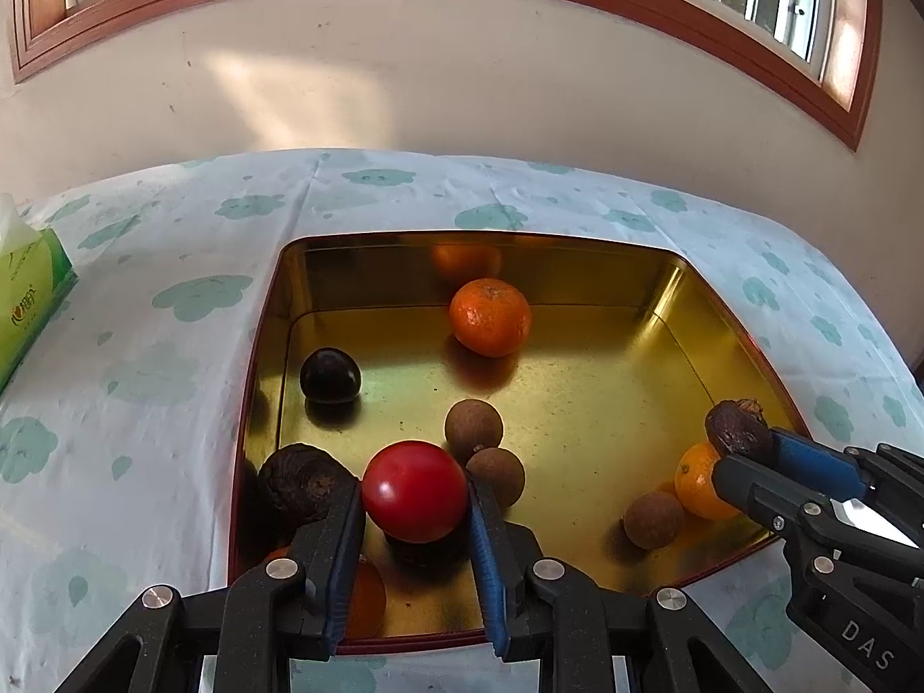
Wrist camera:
Could you tell me the width of the black plum? Tell me briefly.
Close to 1.1 inches.
How wide must the gripper open to fit around the red round fruit at (416, 490)? Answer in a sentence.
It's about 1.1 inches across.
In three-dimensional space, how far apart are the black plum at (330, 374) and the red round fruit at (416, 490)? Tell me briefly.
Estimated: 3.4 inches.
How far is the dark wrinkled fruit at (738, 428) from the gold tin tray at (601, 397)? Tell me briefly.
approx 3.2 inches
How far away does the orange sit from the point where this was shot? Answer in a sentence.
It's 5.6 inches away.
closest to cam between the red round fruit at (416, 490) and the gold tin tray? Answer in a sentence.
The red round fruit is closer to the camera.
